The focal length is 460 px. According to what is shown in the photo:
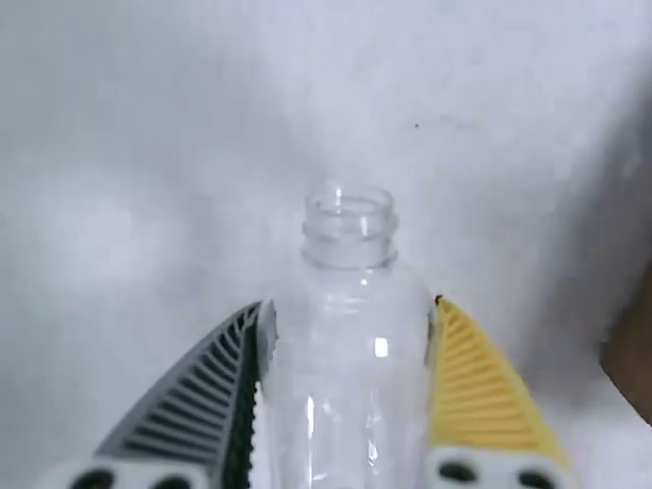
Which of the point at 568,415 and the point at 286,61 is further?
the point at 568,415

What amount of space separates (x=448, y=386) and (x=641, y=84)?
0.121 metres

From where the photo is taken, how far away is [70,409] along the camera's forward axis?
186mm

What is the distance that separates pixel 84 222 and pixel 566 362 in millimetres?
189

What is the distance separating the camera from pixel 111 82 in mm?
143

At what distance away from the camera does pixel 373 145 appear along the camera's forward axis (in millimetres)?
151

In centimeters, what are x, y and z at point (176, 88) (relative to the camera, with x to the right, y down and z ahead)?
(-4.7, -4.9, 14.4)

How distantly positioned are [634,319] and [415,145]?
0.341 feet

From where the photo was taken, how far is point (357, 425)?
0.469 feet

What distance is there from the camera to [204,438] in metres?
0.082

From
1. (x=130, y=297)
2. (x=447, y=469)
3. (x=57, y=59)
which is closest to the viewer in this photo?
(x=447, y=469)

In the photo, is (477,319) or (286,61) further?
(477,319)

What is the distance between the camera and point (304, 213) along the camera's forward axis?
159mm

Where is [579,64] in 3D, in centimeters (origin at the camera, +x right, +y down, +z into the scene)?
(7.8, -5.6, 14.3)

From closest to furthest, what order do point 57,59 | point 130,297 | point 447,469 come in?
1. point 447,469
2. point 57,59
3. point 130,297

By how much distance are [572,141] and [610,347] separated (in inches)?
3.25

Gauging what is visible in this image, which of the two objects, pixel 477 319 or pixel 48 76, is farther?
pixel 477 319

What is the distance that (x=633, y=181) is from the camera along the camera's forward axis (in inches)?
6.21

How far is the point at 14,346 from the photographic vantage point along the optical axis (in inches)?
6.92

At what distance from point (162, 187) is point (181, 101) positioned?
30mm

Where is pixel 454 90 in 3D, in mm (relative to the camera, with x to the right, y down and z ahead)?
(40, -49, 145)

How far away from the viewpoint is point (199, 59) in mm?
141

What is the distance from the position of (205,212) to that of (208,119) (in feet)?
0.102
